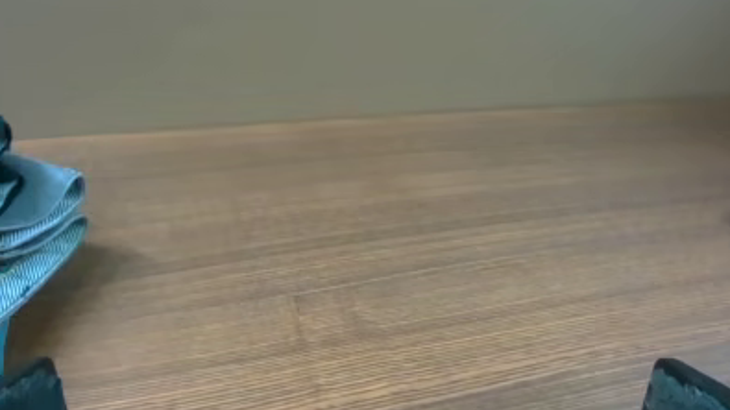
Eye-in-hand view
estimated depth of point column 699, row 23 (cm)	72.1
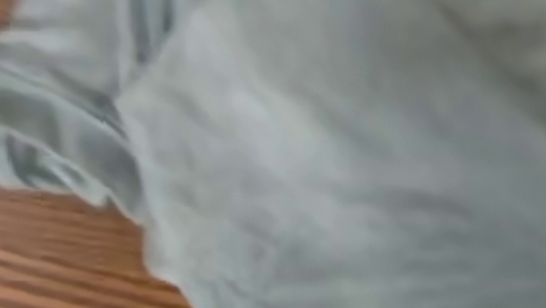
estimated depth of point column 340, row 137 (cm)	16.9
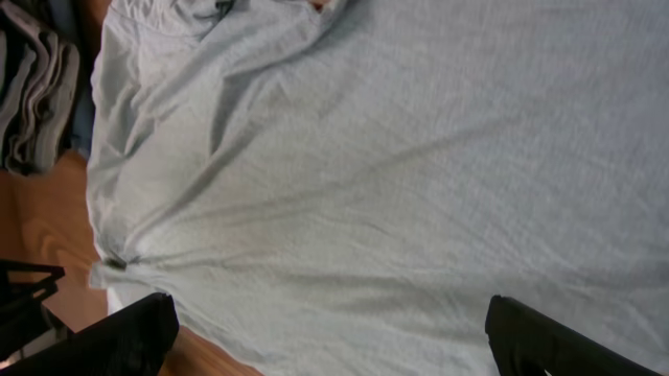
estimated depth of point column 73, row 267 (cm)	64.7
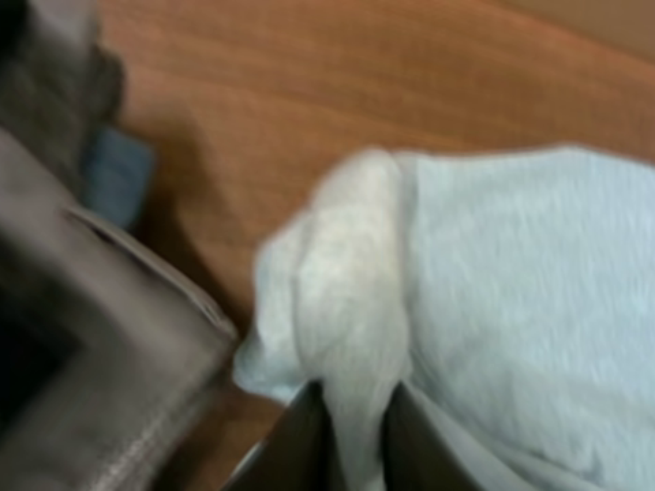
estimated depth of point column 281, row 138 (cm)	20.4
